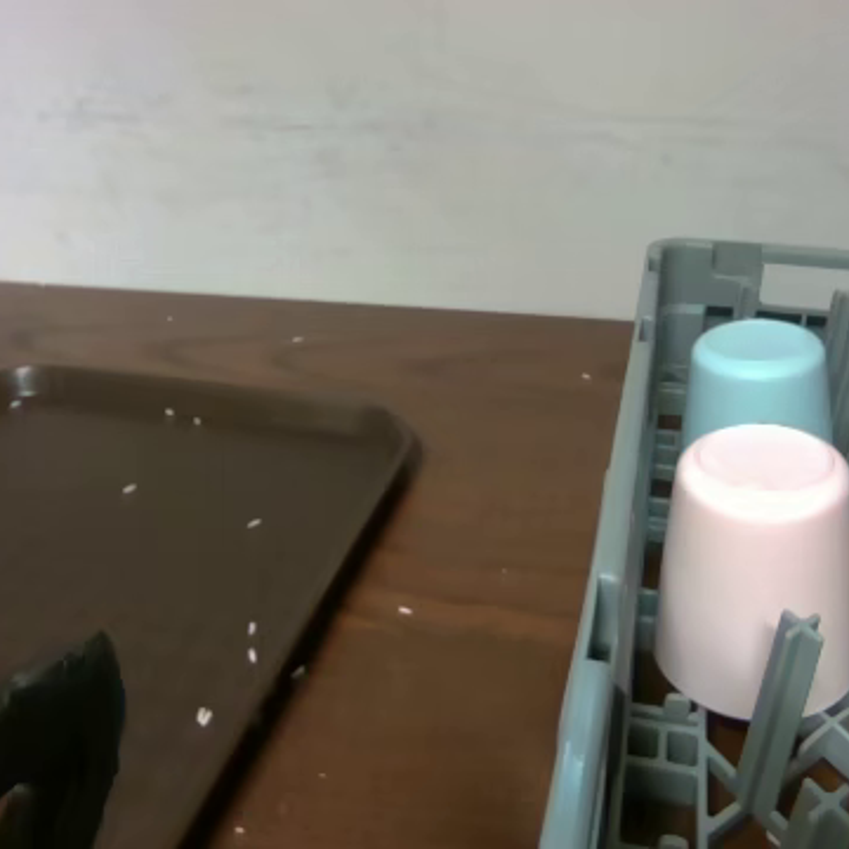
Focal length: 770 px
The approach depth from the fingertips to the light blue cup near (758, 380) is about 0.213 m.
With the gripper as reference, the pale pink cup near (758, 562) sits to the right.
To be level with the pale pink cup near (758, 562), the gripper must still advance 0.126 m.
Measured left/right from the fingertips, the light blue cup near (758, 380) sits 0.090 m right.
